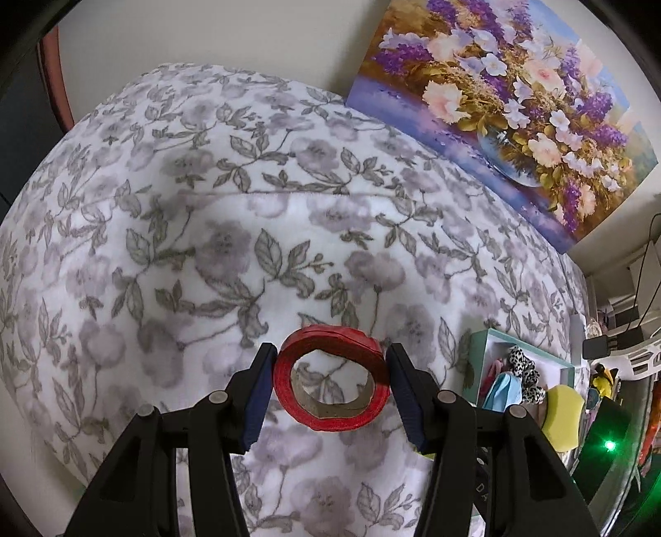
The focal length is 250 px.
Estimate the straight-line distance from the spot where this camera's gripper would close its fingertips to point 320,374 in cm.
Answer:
10.1

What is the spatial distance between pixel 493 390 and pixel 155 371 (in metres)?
0.337

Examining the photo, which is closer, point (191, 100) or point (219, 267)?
point (219, 267)

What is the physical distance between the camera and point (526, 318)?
31.5 cm

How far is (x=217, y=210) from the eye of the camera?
0.239m

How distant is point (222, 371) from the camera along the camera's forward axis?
198 mm

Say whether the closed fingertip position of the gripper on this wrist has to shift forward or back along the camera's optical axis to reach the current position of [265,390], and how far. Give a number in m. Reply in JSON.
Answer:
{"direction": "back", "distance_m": 0.039}

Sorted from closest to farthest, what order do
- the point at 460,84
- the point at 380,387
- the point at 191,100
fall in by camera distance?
the point at 380,387 < the point at 460,84 < the point at 191,100

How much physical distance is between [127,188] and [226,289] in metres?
0.199

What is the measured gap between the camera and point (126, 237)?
8.21 inches

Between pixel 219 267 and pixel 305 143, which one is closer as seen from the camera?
pixel 219 267

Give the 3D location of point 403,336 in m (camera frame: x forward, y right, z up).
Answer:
(0.252, 0.077, -0.054)

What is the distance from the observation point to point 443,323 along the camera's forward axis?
10.60 inches

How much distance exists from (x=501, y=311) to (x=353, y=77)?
0.488 meters

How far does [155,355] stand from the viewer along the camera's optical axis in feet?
0.605

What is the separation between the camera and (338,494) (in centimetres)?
18.0

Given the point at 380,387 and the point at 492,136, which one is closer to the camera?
the point at 380,387

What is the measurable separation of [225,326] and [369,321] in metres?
0.138

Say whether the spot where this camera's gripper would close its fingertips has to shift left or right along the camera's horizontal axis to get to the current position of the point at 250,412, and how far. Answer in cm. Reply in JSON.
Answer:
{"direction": "left", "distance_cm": 2.4}

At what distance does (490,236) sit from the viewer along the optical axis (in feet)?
1.134

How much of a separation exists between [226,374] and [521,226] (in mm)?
549

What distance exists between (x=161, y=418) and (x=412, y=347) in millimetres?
238

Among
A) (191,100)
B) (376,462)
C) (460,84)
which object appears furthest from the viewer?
(191,100)

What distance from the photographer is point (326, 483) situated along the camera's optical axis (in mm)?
183

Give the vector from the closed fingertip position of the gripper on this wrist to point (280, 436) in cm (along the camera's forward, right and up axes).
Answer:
(6.1, -4.3, -9.8)

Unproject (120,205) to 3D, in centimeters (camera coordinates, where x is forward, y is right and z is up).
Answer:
(20.9, -24.3, 9.1)

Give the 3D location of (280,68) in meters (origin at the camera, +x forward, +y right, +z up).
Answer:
(0.371, -0.099, 0.439)
